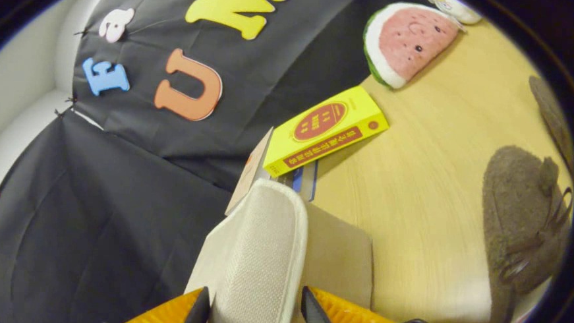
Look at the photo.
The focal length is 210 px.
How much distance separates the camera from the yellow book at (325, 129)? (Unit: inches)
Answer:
15.6 inches
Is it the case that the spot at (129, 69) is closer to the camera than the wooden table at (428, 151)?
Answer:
no
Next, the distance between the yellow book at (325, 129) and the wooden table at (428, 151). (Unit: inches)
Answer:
8.0 inches
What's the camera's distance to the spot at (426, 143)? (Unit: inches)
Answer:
9.7 inches
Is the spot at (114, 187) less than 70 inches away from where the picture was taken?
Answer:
yes
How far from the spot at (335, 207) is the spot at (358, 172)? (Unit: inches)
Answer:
3.0 inches
